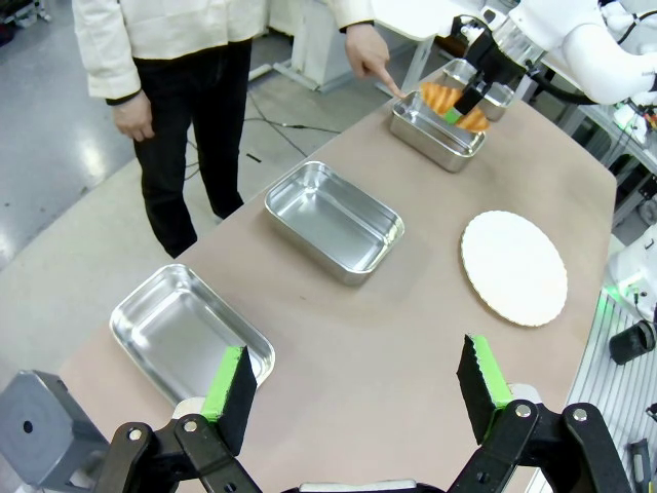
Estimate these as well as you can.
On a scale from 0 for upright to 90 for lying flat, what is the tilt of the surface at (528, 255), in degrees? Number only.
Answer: 89
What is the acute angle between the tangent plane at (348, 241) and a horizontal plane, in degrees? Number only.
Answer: 1
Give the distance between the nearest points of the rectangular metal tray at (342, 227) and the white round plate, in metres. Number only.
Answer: 0.116
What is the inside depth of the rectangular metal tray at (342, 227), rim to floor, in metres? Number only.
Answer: 0.049
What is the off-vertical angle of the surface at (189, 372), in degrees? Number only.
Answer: 89
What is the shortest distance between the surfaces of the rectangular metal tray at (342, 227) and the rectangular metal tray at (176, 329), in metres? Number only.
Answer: 0.125
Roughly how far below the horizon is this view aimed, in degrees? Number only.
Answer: 57
